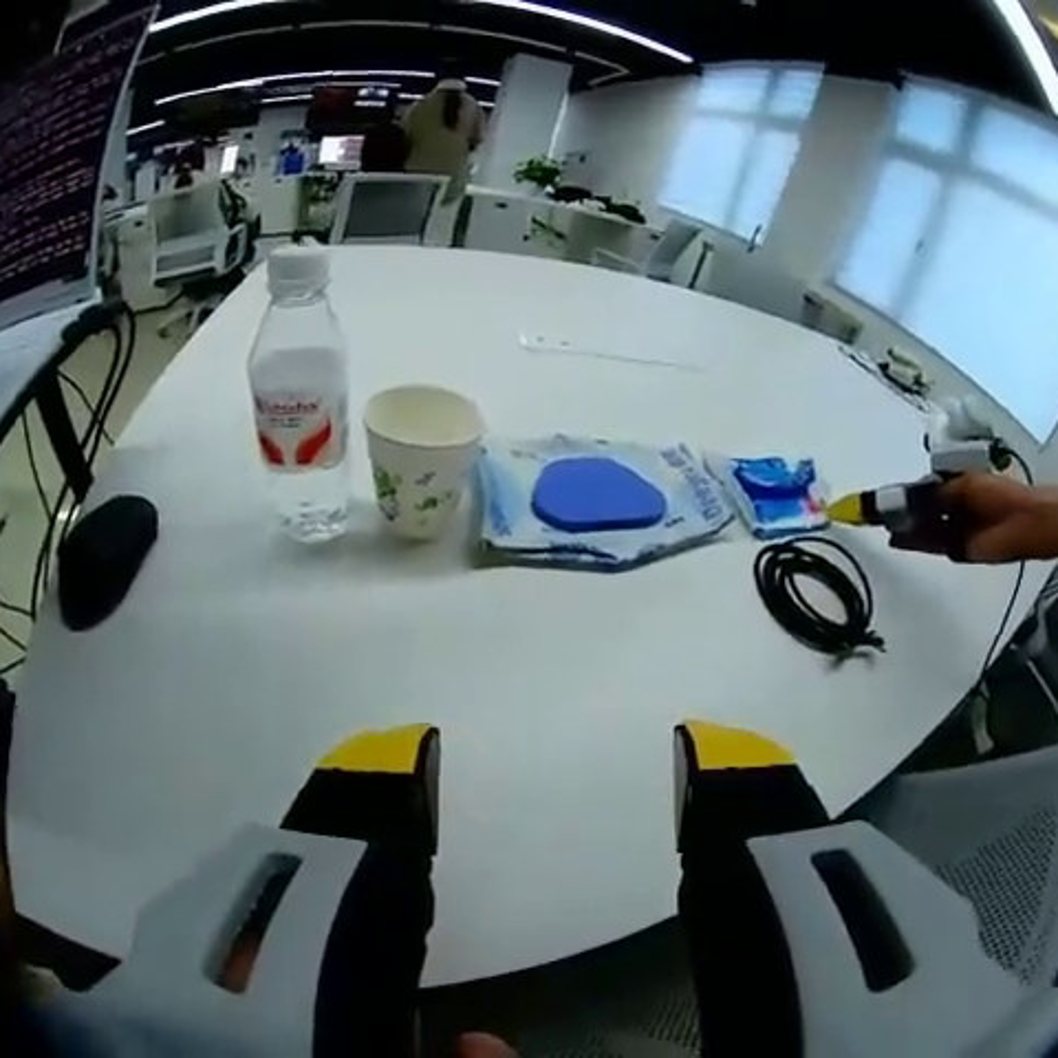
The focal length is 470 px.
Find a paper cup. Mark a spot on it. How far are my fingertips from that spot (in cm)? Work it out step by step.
Where the fingertips would meet: pixel (549, 705), depth ≈ 12.4 cm
Paper cup: pixel (424, 428), depth ≈ 26.3 cm
Ahead = object depth − fingertip depth = 26.3 − 12.4 = 13.9 cm
Right of the fingertips ≈ -7.7 cm
Down from the fingertips ≈ -10.8 cm
Straight-line distance = √(ahead² + right² + down²) = √(13.9² + (-7.7)² + (-10.8)²) = 19.2 cm
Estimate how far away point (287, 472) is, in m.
0.220
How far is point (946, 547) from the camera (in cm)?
30.4
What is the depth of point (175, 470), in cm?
27.2
